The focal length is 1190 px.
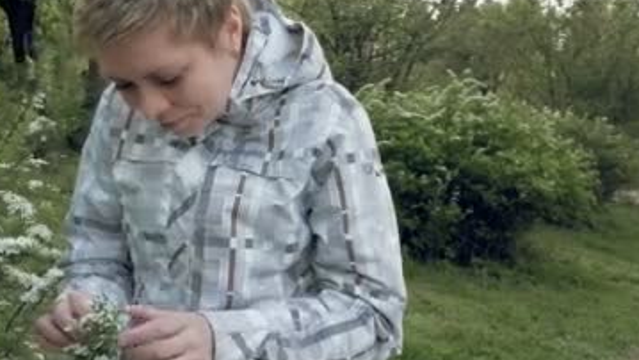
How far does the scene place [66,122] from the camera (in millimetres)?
2525

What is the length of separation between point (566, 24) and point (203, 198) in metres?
24.4

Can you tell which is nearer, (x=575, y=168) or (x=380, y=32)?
(x=575, y=168)

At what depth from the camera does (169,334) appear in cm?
169

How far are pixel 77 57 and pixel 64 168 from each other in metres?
1.04

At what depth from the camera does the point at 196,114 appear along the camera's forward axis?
6.26 feet

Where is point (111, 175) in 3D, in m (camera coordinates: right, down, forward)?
(-0.36, -0.01, 2.05)

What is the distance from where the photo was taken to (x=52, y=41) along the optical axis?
2.74m

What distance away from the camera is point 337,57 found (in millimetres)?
20603

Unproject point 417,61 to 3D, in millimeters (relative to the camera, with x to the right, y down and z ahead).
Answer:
(1834, -2222, 22449)

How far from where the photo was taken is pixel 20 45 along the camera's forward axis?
178 inches

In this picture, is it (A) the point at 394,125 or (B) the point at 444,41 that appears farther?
(B) the point at 444,41

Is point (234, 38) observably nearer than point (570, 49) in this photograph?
Yes

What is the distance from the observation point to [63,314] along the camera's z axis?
6.38 feet

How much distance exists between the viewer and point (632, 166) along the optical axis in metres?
20.8

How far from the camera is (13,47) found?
4.57 meters

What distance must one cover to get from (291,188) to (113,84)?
38cm

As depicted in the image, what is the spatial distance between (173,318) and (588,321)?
10096 mm

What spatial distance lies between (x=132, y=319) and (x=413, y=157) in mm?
11476

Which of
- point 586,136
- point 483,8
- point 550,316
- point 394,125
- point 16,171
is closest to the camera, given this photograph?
point 16,171

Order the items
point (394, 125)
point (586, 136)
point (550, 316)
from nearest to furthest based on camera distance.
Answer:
point (550, 316) → point (394, 125) → point (586, 136)

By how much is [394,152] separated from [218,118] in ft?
37.3

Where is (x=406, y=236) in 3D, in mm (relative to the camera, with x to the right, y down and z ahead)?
(984, 634, 13473)
